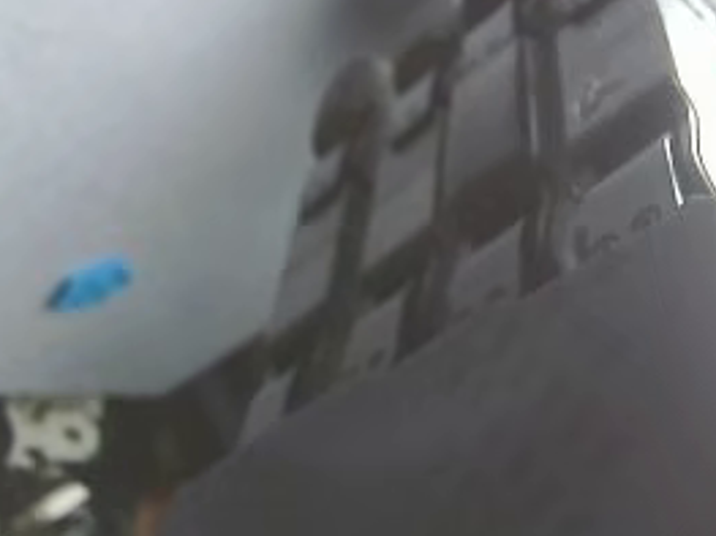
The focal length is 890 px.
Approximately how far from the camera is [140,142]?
0.432 meters

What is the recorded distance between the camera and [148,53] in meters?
0.365

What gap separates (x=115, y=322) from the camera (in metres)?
0.652

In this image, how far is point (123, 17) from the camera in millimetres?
335

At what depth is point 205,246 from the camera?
0.617m
